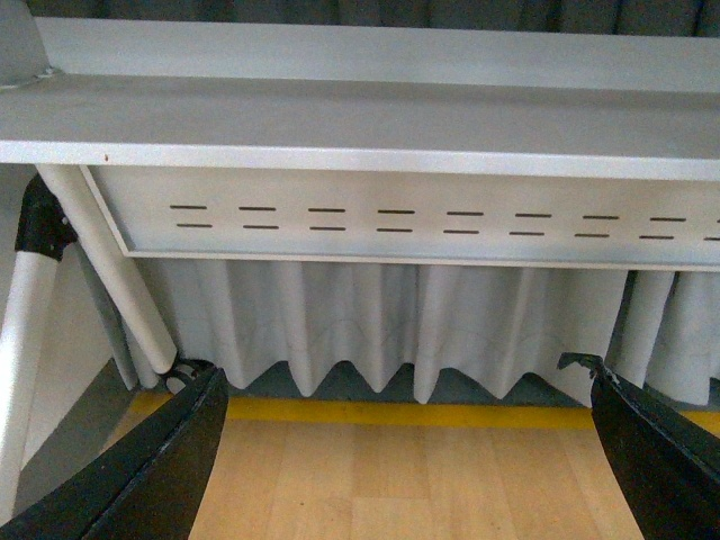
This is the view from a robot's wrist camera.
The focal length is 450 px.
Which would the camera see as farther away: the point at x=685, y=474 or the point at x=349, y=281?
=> the point at x=349, y=281
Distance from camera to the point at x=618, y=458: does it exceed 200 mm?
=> no
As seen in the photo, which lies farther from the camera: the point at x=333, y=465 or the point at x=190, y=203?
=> the point at x=333, y=465
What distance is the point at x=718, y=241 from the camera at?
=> 591 mm
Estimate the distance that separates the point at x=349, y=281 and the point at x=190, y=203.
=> 303 mm
